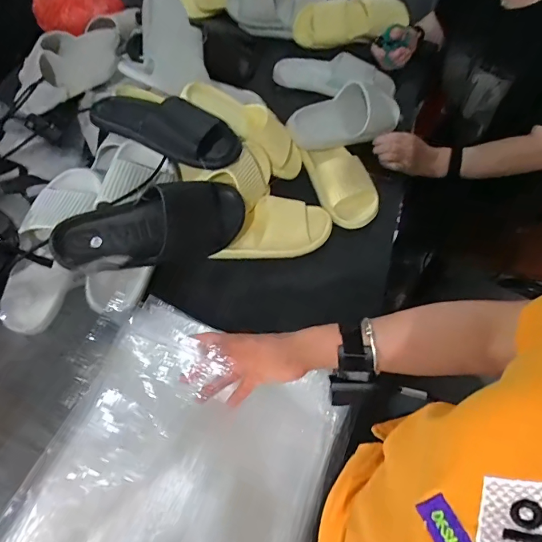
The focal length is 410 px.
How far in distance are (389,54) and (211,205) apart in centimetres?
58.4

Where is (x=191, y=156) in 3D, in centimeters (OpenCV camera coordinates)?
(-12.8, -18.4, 65.7)

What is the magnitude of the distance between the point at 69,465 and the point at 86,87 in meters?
0.80

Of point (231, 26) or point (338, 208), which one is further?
point (231, 26)

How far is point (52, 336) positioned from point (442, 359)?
0.57 meters

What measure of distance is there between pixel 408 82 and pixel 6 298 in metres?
0.95

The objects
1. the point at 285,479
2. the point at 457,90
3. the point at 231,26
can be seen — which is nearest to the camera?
the point at 285,479

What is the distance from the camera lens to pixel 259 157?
2.423 feet

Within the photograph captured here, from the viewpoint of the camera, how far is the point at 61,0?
1.10m

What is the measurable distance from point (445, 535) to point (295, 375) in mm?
262

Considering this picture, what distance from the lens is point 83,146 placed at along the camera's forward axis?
85.9 cm

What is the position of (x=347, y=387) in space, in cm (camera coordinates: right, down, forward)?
(8.3, 12.7, 44.2)

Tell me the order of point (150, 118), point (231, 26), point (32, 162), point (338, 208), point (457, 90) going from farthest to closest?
point (231, 26)
point (457, 90)
point (32, 162)
point (338, 208)
point (150, 118)

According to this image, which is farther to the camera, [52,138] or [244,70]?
[244,70]

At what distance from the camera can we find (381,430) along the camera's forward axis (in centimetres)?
43.8

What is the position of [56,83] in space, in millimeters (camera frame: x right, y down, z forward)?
(-502, -438, 951)

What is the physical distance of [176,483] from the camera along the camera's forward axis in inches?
20.15

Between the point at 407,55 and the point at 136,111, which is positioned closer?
the point at 136,111

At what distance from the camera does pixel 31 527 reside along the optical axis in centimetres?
45.8

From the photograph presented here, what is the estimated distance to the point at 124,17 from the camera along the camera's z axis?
3.311ft

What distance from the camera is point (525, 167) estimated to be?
0.81m

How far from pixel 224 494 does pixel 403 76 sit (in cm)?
93.8

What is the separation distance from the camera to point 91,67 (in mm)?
954
